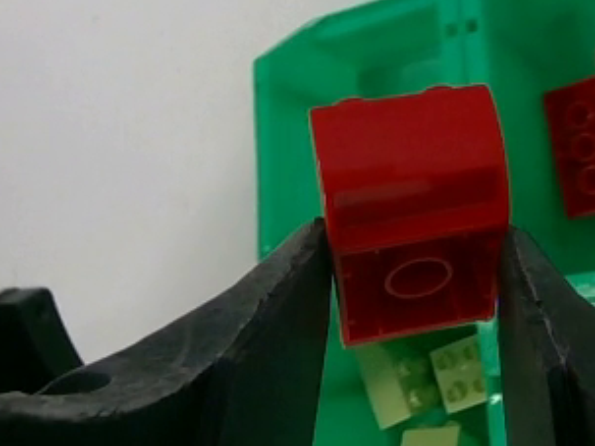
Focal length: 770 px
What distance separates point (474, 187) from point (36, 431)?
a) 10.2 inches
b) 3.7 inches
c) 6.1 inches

b

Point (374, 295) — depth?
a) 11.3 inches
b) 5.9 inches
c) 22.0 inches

b

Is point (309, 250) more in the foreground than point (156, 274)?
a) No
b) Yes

b

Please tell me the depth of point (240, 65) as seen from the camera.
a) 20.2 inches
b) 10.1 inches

a

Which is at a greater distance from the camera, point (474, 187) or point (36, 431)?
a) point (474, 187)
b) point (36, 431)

a

